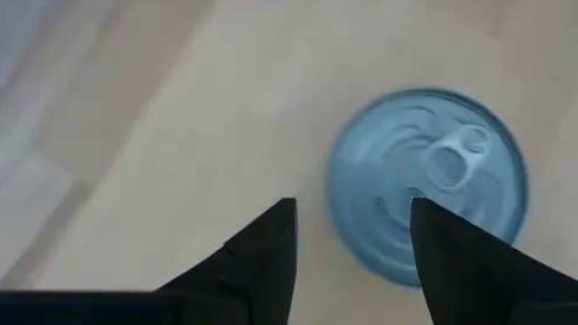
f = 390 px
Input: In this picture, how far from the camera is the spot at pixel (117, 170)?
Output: 246 millimetres
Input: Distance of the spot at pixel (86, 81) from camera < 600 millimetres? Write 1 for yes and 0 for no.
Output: 1
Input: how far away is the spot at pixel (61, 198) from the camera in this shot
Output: 248 millimetres
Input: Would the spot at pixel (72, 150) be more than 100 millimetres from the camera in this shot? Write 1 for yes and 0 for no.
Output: 1
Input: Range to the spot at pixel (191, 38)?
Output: 246 millimetres
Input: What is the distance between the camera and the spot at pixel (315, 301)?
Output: 230 millimetres
